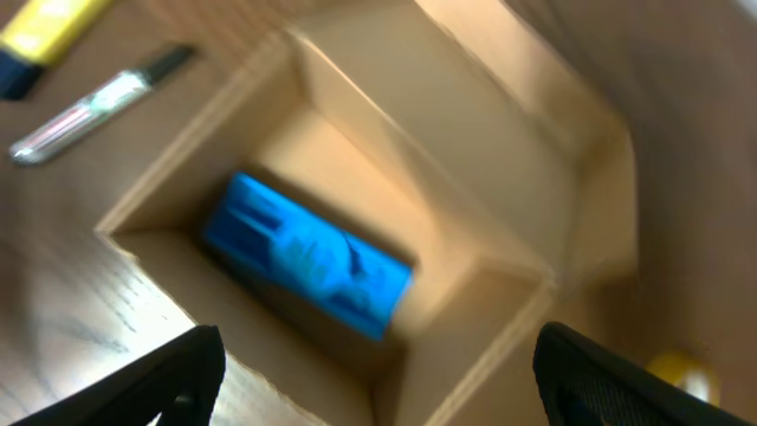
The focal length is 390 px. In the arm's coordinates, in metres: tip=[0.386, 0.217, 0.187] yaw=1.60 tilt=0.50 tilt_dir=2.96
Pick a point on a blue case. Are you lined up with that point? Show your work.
Blue case: pixel (277, 241)
Where the gripper would land: (348, 275)
Offset right in the image ≈ -0.049 m
Offset up in the image ≈ 0.023 m
Image right, in the arm's axes = (cos(yaw), sin(yaw)) = (cos(1.60), sin(1.60)) = (-0.029, 1.000)
Image up, in the arm's axes = (-sin(yaw), cos(yaw)) = (-1.000, -0.029)
Move = offset right × image right + offset up × image up = -0.049 × (-0.029, 1.000) + 0.023 × (-1.000, -0.029) = (-0.022, -0.050) m
Goal = tip + move = (0.386, 0.217) + (-0.022, -0.050) = (0.364, 0.167) m
Length of the move = √((-0.022)² + (-0.050)²) = 0.055 m
Lined up (within 0.02 m)? 0.055 ≥ 0.02, so no
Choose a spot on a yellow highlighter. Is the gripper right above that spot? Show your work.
Yellow highlighter: pixel (51, 21)
Where the gripper would land: (348, 275)
Offset right in the image ≈ -0.203 m
Offset up in the image ≈ 0.173 m
Image right, in the arm's axes = (cos(yaw), sin(yaw)) = (cos(1.60), sin(1.60)) = (-0.029, 1.000)
Image up, in the arm's axes = (-sin(yaw), cos(yaw)) = (-1.000, -0.029)
Move = offset right × image right + offset up × image up = -0.203 × (-0.029, 1.000) + 0.173 × (-1.000, -0.029) = (-0.167, -0.208) m
Goal = tip + move = (0.386, 0.217) + (-0.167, -0.208) = (0.219, 0.009) m
Length of the move = √((-0.167)² + (-0.208)²) = 0.267 m
Lined up (within 0.02 m)? 0.267 ≥ 0.02, so no
